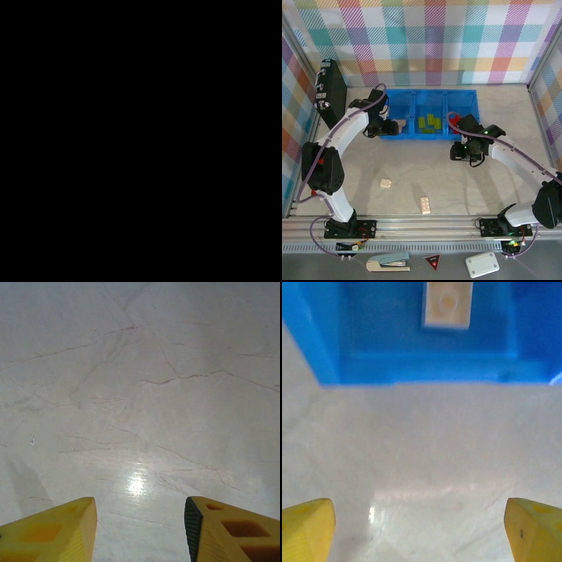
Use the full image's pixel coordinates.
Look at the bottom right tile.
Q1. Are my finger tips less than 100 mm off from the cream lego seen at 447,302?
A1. no

